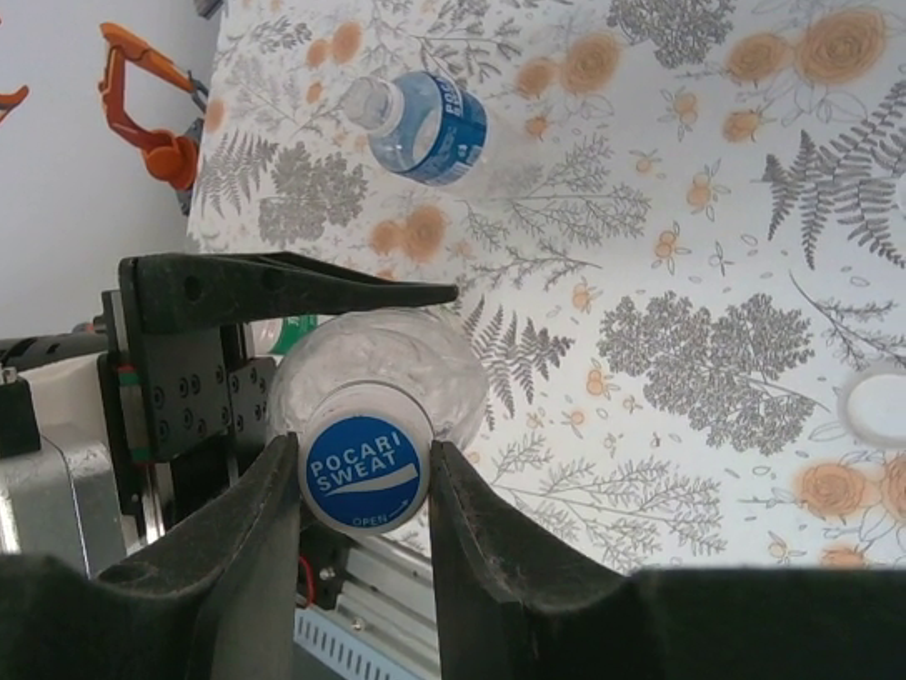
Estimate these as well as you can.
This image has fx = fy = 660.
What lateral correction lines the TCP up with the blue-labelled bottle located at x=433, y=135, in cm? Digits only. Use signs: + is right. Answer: 3.5
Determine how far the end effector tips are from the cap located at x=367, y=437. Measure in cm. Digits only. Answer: 1.5
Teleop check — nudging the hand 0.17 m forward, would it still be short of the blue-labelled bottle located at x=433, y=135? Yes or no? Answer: yes
